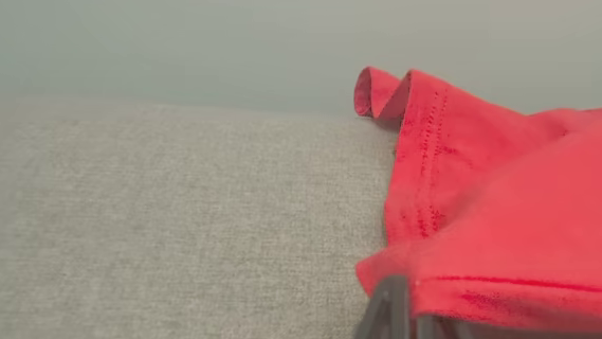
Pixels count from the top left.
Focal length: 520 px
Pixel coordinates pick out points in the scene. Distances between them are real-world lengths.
the spot at pixel (259,94) to the spot at pixel (161,297) straight line: 0.405 m
depth reading for the spot at pixel (316,66): 0.532 m
the spot at pixel (436,149) distance from viewpoint: 0.221 m
larger camera distance the spot at pixel (61,124) or the spot at pixel (397,224): the spot at pixel (61,124)
extra camera distance the spot at pixel (259,94) compared to the spot at pixel (48,131): 0.304 m
depth reading for the spot at pixel (161,297): 0.162 m
real distance the spot at pixel (61,124) to the spot at pixel (397,224): 0.155 m
